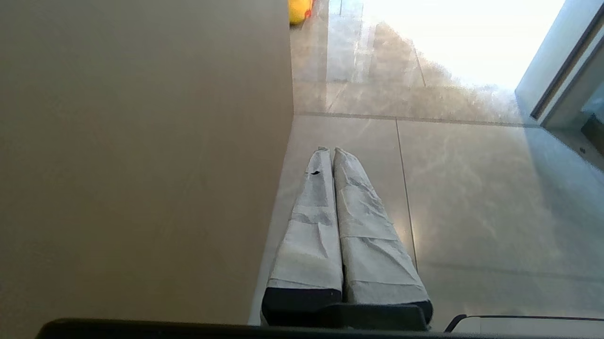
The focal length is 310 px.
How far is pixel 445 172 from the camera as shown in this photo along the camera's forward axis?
1.015 meters

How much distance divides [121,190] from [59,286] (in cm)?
8.0

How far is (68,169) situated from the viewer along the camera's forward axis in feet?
0.651

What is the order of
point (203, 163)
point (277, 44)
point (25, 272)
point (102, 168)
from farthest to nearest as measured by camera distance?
point (277, 44), point (203, 163), point (102, 168), point (25, 272)

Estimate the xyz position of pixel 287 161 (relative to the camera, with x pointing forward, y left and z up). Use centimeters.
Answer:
(106.6, 4.7, 4.4)

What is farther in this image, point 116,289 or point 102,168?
point 116,289

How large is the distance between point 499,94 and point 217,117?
1.340 m

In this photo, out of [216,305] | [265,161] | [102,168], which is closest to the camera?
[102,168]

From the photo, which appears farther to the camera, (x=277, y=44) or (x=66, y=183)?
(x=277, y=44)

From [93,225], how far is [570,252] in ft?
3.479

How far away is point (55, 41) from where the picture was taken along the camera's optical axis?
18.3cm

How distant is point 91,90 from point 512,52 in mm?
1942

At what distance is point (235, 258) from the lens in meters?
0.573

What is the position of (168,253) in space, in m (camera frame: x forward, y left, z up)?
(0.333, 0.144, -0.086)

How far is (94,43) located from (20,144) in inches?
3.50

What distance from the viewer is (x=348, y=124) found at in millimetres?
1196

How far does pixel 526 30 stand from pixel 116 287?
2.309 m

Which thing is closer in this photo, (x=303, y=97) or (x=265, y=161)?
(x=265, y=161)

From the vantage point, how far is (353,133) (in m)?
1.160

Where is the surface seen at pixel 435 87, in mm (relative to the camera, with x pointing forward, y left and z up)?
(1365, -604, 391)

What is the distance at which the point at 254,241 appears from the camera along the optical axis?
715 mm

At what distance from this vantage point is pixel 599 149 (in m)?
1.060

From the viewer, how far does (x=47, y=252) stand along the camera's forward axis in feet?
0.615
